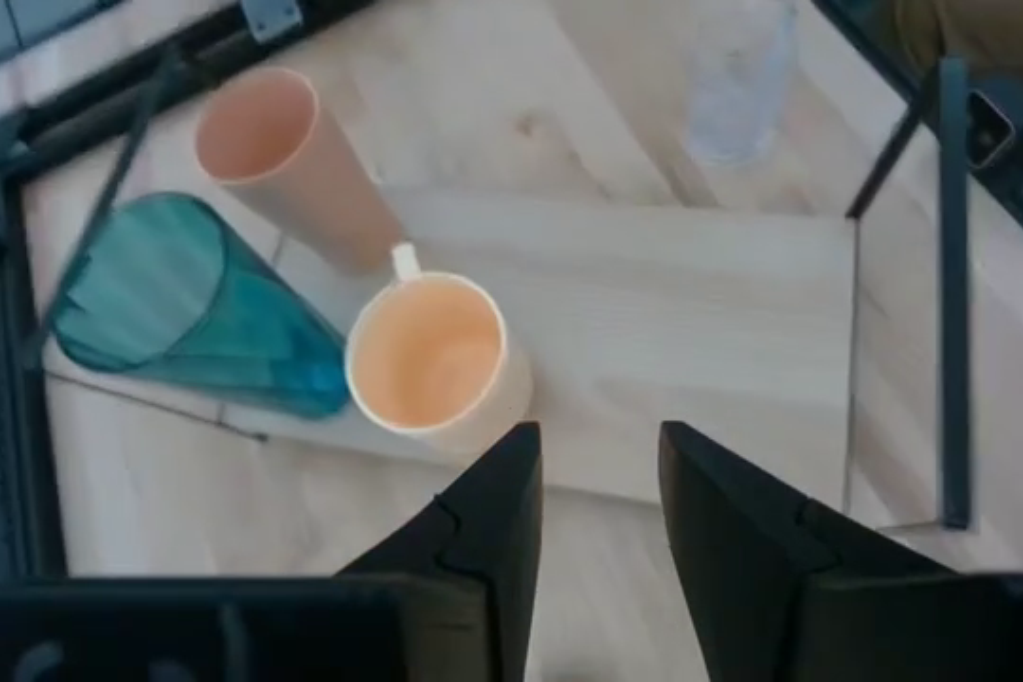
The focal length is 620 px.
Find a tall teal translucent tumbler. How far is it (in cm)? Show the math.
Position in the image: (177, 313)
Opposite edges: (192, 388), (228, 228)
Span in pixels = √((228 − 192)² + (388 − 228)²) = 164 px
Actual span ≈ 7.7 cm
Distance from the camera = focal length × actual span / span in pixels = 620 × 7.7 / 164 = 29.1 cm
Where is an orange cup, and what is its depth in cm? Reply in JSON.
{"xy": [279, 186], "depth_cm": 32.7}
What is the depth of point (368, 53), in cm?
57.7
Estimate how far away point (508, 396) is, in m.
0.325
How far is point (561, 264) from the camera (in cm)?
41.2
